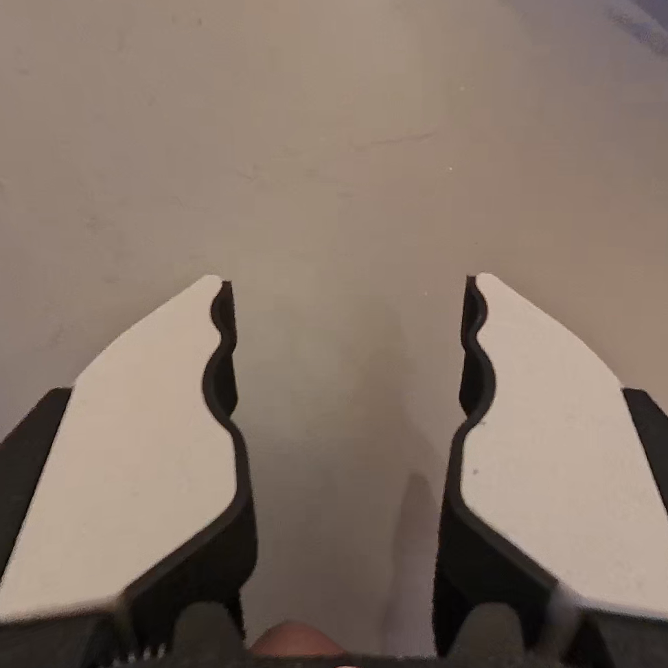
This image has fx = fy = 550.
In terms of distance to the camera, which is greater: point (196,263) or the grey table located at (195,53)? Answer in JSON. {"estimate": "grey table located at (195,53)"}
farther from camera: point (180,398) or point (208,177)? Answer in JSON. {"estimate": "point (208,177)"}
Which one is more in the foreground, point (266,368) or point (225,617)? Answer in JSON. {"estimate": "point (225,617)"}
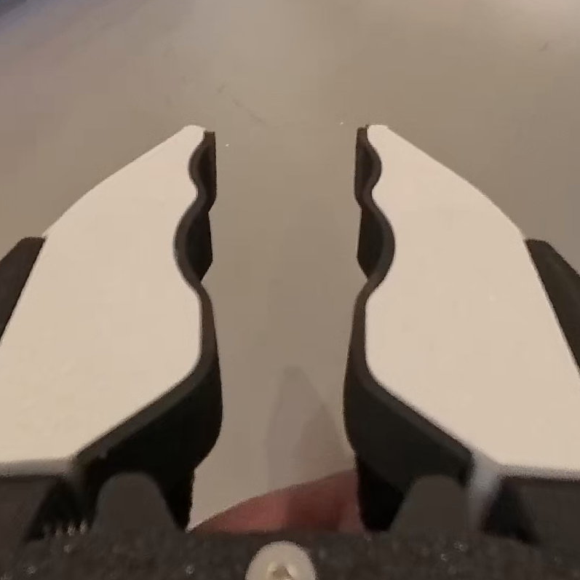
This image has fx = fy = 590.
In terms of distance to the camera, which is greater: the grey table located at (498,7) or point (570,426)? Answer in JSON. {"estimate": "grey table located at (498,7)"}
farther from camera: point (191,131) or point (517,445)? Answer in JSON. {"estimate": "point (191,131)"}
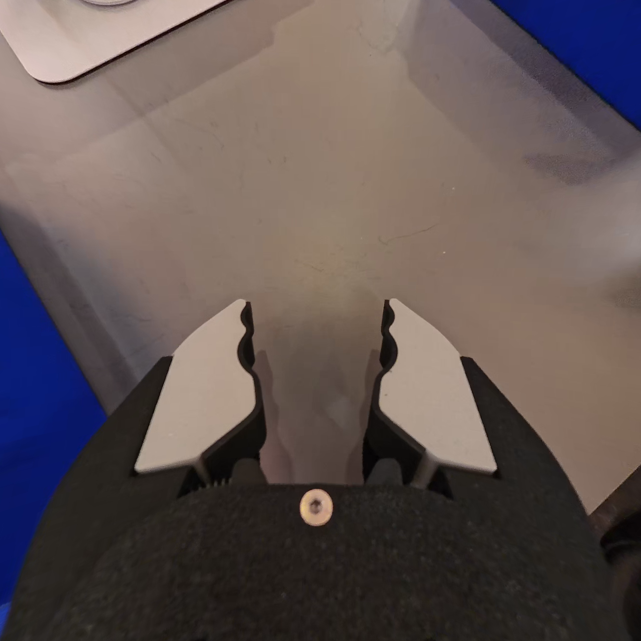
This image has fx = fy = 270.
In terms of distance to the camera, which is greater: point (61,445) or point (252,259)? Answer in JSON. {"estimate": "point (252,259)"}
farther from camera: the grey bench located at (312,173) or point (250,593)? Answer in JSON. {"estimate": "grey bench located at (312,173)"}
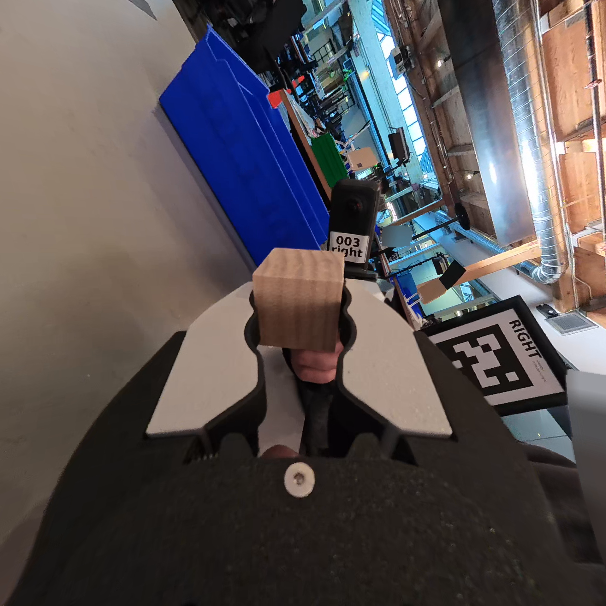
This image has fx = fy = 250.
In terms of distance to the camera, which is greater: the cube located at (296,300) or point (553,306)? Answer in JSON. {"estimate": "point (553,306)"}
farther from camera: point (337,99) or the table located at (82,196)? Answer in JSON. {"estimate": "point (337,99)"}
